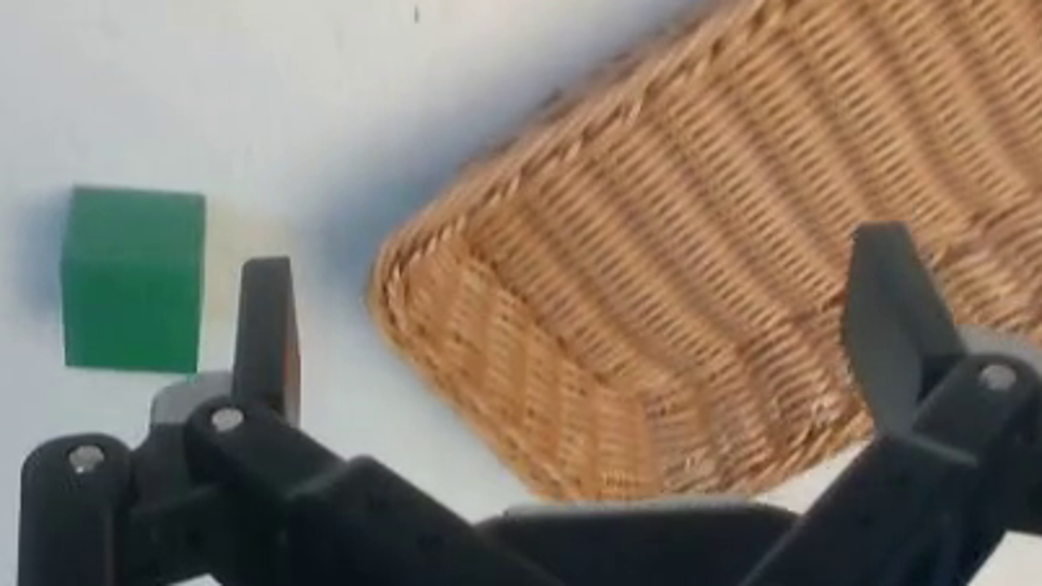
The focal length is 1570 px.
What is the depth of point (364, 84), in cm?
56.6
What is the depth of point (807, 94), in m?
0.560
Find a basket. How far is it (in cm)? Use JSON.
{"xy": [970, 68], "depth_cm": 55.6}
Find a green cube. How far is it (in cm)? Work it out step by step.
Position in the image: (133, 242)
Edge pixels: (127, 368), (135, 189)
Size in the image = √((135 - 127)² + (368 - 189)²) = 179 px
Real size ≈ 6.7 cm
Depth = focal length × real size / size in the image = 1570 × 6.7 / 179 = 58.8 cm
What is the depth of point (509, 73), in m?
0.565
